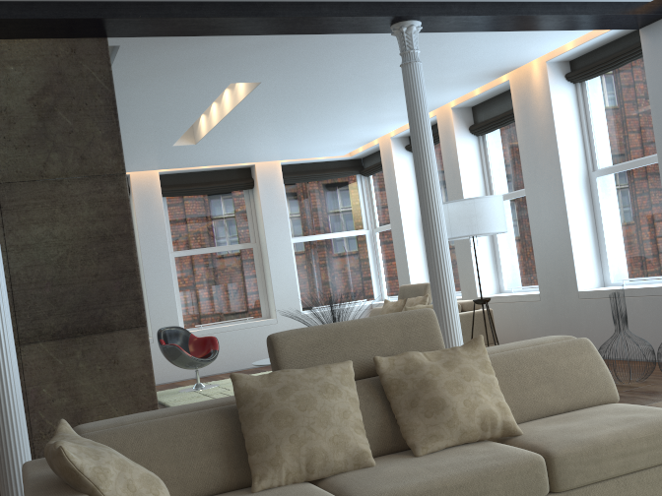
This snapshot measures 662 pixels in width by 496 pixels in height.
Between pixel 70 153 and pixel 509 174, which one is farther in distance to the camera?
pixel 509 174

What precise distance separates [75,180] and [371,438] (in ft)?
10.0

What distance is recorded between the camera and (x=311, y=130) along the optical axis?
10878mm

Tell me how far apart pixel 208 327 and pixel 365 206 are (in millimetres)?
3177

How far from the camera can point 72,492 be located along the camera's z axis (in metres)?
2.77

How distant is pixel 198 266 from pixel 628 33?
738 cm

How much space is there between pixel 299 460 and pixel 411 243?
9.12 m

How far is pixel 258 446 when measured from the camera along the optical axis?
10.8 feet

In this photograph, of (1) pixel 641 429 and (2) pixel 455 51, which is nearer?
(1) pixel 641 429

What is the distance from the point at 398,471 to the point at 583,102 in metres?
6.40

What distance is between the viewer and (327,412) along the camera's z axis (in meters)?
3.39

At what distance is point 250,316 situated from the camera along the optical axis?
43.7 ft

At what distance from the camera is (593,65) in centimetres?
828

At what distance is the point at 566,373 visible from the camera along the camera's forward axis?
12.9ft

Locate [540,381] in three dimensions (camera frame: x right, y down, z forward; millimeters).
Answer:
(947, 604, 3888)

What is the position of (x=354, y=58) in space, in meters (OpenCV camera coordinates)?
(0.20, -1.63, 7.57)

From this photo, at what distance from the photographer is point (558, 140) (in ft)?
28.3

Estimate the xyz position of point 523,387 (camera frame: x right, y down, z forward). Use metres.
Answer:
(0.86, 0.62, 3.85)

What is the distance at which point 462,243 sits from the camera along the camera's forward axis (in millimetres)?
10690

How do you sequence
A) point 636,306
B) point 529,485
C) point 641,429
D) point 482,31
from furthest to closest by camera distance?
point 636,306 > point 482,31 > point 641,429 > point 529,485

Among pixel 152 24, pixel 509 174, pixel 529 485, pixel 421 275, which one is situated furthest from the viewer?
pixel 421 275

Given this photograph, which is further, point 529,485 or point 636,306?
point 636,306

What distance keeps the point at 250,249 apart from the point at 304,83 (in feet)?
17.9
